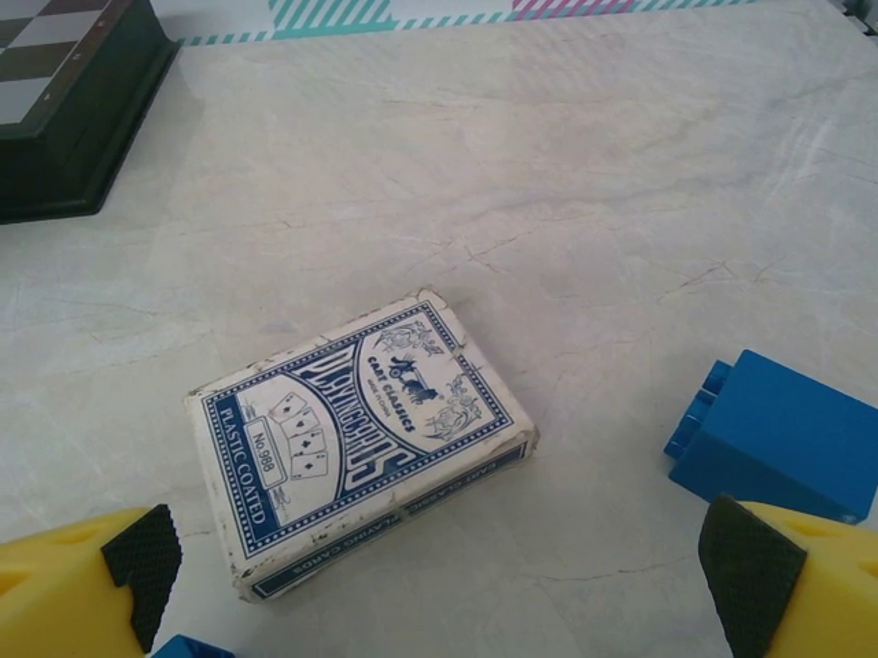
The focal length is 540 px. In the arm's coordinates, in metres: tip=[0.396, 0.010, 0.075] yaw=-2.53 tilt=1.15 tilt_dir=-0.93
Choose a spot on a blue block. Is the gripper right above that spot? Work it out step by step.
Blue block: pixel (782, 436)
Where the gripper would land: (456, 617)
Error right in the image ≈ 0.085 m
Error up in the image ≈ 0.034 m
Image right, in the arm's axes = (cos(yaw), sin(yaw)) = (cos(-2.53), sin(-2.53)) = (-0.819, -0.574)
Image up, in the arm's axes = (-sin(yaw), cos(yaw)) = (0.574, -0.819)
Move = error right × image right + error up × image up = 0.085 × (-0.819, -0.574) + 0.034 × (0.574, -0.819) = (-0.050, -0.077) m
Goal = tip + move = (0.396, 0.010) + (-0.050, -0.077) = (0.346, -0.067) m
Length of the move = √((-0.050)² + (-0.077)²) = 0.092 m
Lined up (within 0.02 m)? 0.092 ≥ 0.02, so no
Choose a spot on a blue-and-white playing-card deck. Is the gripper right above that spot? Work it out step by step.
Blue-and-white playing-card deck: pixel (360, 439)
Where the gripper would land: (456, 617)
Error right in the image ≈ -0.025 m
Error up in the image ≈ 0.042 m
Image right, in the arm's axes = (cos(yaw), sin(yaw)) = (cos(-2.53), sin(-2.53)) = (-0.819, -0.574)
Image up, in the arm's axes = (-sin(yaw), cos(yaw)) = (0.574, -0.819)
Move = error right × image right + error up × image up = -0.025 × (-0.819, -0.574) + 0.042 × (0.574, -0.819) = (0.045, -0.020) m
Goal = tip + move = (0.396, 0.010) + (0.045, -0.020) = (0.441, -0.010) m
Length of the move = √(0.045² + (-0.020)²) = 0.049 m
Lined up (within 0.02 m)? 0.049 ≥ 0.02, so no
